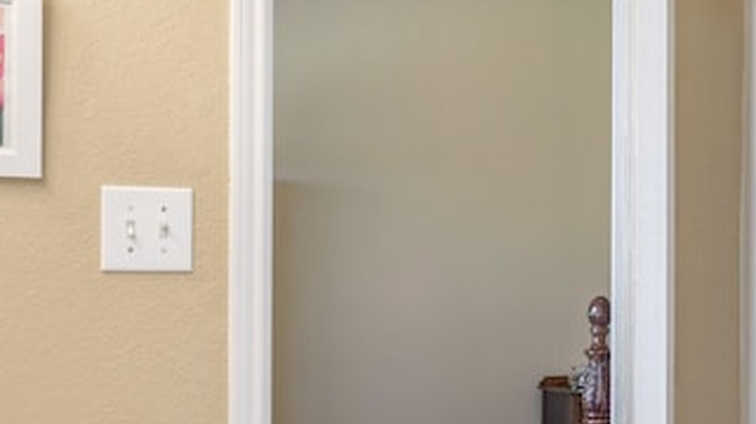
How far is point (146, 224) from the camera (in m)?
1.309
